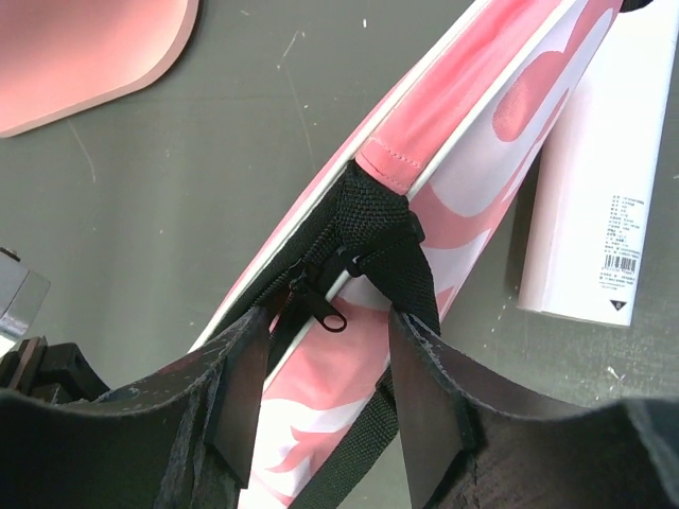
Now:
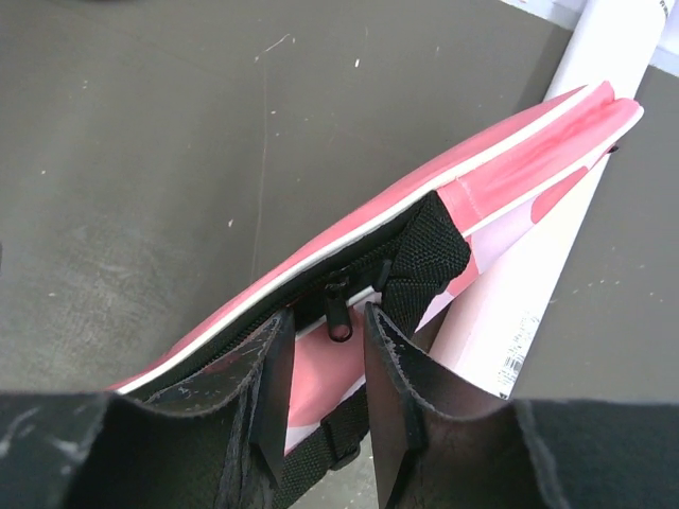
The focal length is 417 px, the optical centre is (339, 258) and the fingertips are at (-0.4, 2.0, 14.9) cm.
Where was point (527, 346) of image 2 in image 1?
[637, 236]
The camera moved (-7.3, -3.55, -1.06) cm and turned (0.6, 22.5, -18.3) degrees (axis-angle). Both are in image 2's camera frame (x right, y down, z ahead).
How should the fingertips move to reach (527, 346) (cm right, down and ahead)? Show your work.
Same point in image 1: (637, 236)
Lens distortion: small
With the camera's turn undone = (637, 236) rotated by (-0.6, -22.5, 18.3) degrees = (431, 299)
Shift in x = 431 - 527 = -96 px
Pixels from centre = 431 - 339 = 92 px
Depth = (focal length × move right - pixels from centre × move ahead) / shift = (417 × (-7.3) - 92 × (-1.06)) / (-96) = (-3044.1 - (-97.52)) / (-96) = -2946.58 / (-96) = 30.7 cm
Right of the camera ≈ 14.0 cm
Down from the camera ≈ 6.5 cm
Offset = (right, down, depth) - fingertips = (14.0, 6.5, 30.7) - (-0.4, 2.0, 14.9) = (14.4, 4.5, 15.8) cm
If I closed now, would that point be between the fingertips? no
